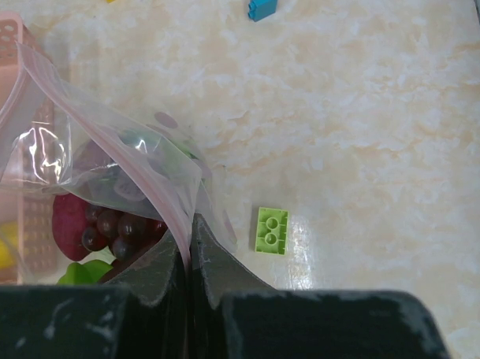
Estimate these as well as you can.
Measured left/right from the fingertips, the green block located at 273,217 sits 0.083 m right.
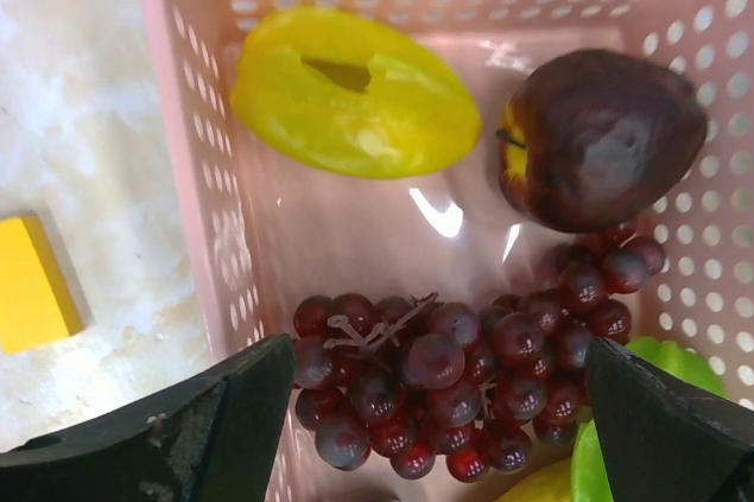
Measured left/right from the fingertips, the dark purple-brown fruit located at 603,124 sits 0.059 m right.
